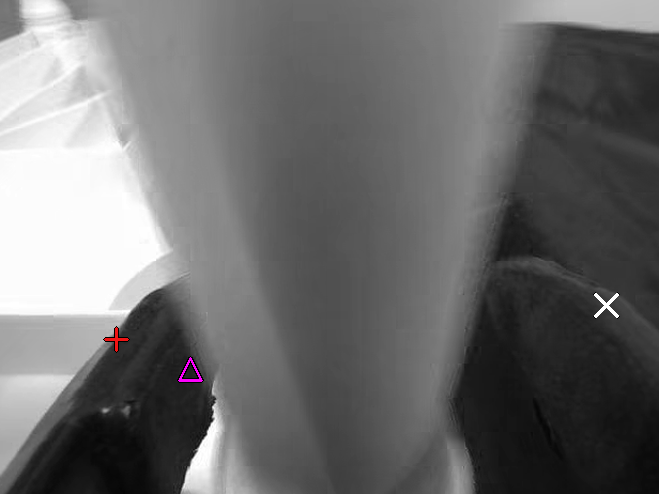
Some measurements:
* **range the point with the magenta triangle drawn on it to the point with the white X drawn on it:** 0.068 m.
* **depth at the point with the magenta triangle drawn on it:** 0.072 m.
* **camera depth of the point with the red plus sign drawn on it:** 0.071 m.
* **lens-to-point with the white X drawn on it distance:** 0.069 m.
